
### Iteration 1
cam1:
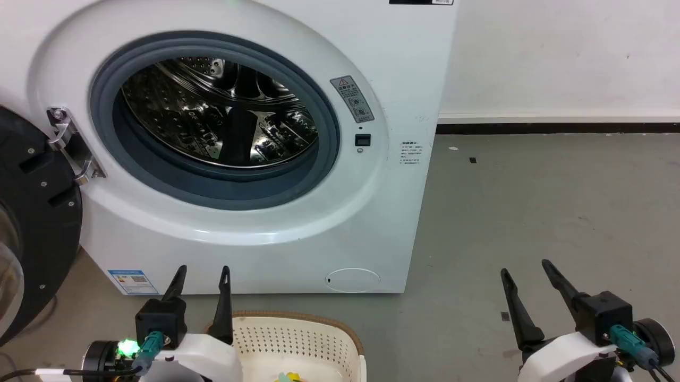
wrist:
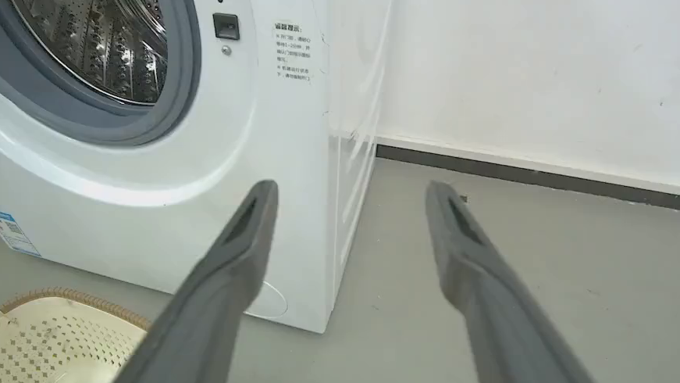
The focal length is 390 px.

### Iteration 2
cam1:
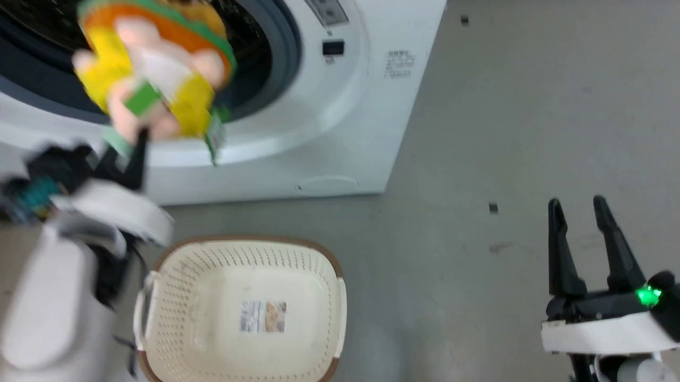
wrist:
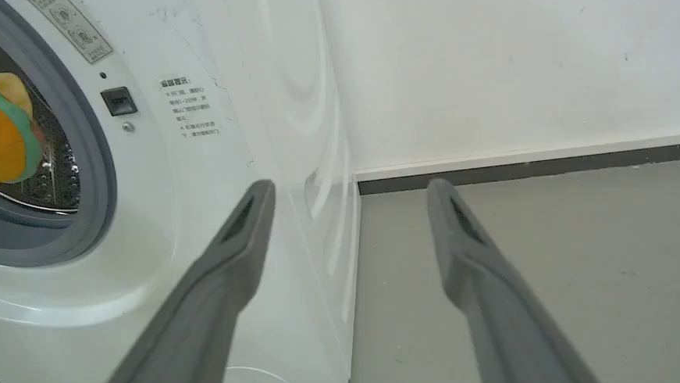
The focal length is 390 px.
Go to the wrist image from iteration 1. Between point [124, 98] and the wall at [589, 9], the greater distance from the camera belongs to the wall at [589, 9].
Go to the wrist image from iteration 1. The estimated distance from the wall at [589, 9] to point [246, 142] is 68.5 centimeters.
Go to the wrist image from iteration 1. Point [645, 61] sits 70.6 centimeters from the camera.
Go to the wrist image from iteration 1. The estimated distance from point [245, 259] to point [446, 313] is 65.4 centimeters.
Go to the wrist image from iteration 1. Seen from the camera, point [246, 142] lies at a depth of 38.9 centimeters.
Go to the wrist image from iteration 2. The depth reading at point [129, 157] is 33.6 centimeters.
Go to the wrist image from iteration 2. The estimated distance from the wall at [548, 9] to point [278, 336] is 70.8 centimeters.
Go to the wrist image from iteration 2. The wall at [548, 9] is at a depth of 67.5 centimeters.
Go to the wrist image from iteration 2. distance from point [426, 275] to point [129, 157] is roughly 54.8 centimeters
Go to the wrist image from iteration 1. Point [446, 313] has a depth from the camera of 67.6 centimeters.
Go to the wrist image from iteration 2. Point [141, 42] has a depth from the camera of 25.3 centimeters.
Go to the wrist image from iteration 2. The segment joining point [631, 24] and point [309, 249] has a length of 72.8 centimeters.
